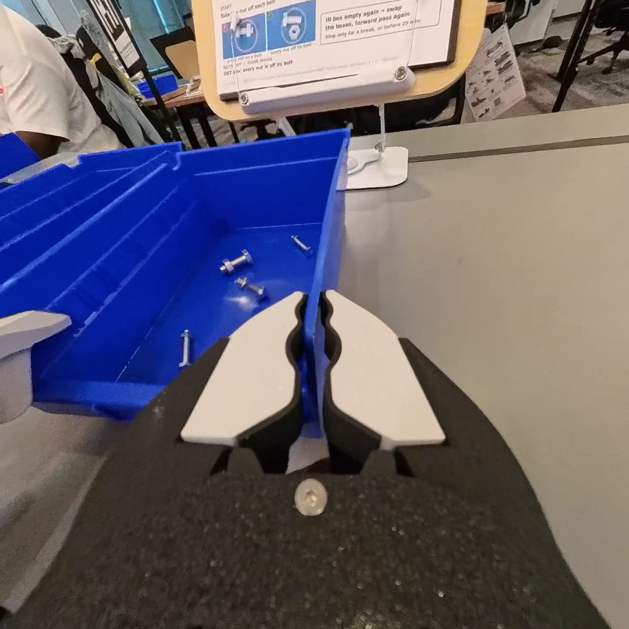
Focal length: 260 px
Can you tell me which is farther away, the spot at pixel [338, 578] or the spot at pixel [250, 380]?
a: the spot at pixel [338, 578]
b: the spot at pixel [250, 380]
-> b
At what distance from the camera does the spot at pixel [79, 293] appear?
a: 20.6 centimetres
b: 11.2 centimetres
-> a
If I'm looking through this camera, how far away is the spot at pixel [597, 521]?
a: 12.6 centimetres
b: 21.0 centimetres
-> a
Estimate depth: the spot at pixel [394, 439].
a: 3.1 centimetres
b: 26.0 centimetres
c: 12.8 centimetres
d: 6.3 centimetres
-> d
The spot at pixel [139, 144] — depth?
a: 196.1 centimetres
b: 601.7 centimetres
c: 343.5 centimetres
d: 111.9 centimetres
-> d
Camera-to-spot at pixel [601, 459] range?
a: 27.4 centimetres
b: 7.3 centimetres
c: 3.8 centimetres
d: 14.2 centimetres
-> d
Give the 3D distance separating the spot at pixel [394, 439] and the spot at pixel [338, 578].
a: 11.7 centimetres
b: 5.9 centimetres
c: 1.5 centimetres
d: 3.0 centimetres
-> d
